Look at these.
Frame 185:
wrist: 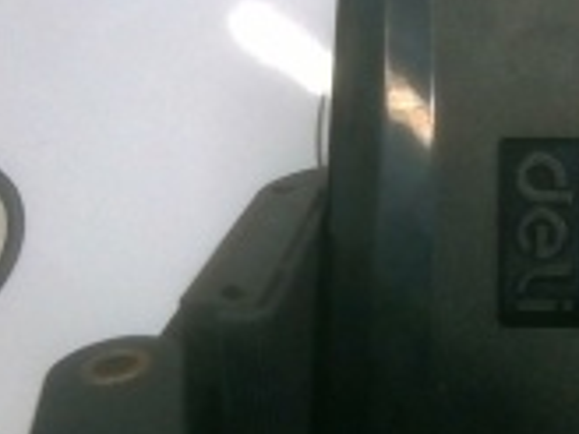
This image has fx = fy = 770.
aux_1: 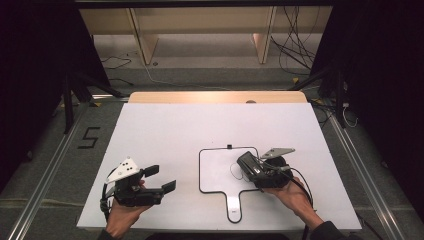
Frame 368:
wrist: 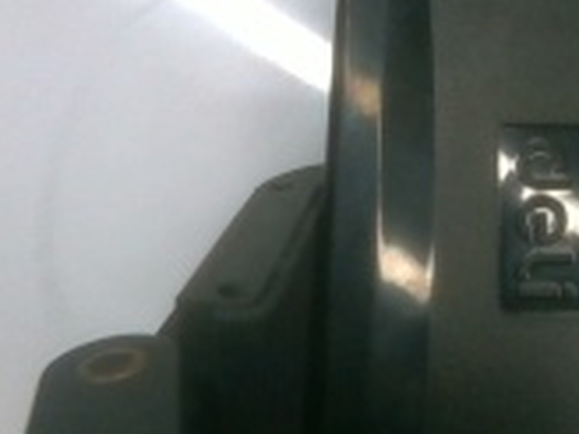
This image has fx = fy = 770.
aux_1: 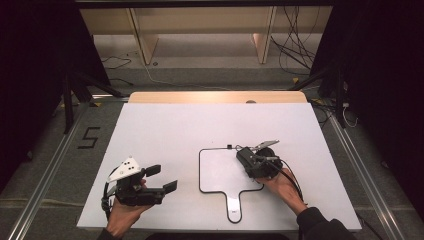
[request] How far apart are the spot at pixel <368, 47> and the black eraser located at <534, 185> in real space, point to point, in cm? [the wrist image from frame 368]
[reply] 2.3 centimetres
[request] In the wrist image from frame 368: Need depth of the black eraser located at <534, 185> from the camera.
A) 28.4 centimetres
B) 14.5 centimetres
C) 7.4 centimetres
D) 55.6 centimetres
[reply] C)
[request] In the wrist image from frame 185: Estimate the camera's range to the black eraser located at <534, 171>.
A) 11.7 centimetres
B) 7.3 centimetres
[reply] B)
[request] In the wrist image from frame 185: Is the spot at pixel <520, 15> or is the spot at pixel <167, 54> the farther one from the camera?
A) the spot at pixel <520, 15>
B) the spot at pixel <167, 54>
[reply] B)
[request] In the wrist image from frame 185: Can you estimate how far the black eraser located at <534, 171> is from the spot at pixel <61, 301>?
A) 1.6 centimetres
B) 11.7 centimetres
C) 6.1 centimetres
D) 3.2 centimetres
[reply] B)
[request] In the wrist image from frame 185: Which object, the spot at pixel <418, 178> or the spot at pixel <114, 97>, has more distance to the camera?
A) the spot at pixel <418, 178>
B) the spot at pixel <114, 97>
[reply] B)
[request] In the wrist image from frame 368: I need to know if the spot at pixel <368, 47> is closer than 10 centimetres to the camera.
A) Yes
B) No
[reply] A)
